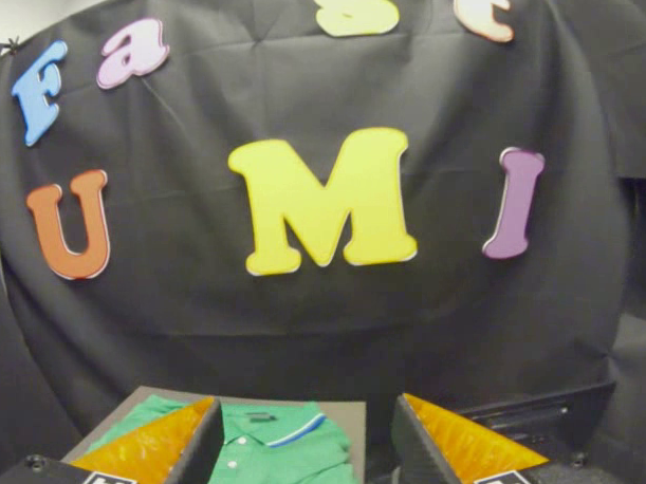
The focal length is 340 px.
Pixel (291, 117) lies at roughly 64.1cm from the camera.
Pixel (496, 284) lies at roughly 77.6cm from the camera.
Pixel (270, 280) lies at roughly 72.2cm from the camera.
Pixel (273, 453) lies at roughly 29.6cm from the camera.
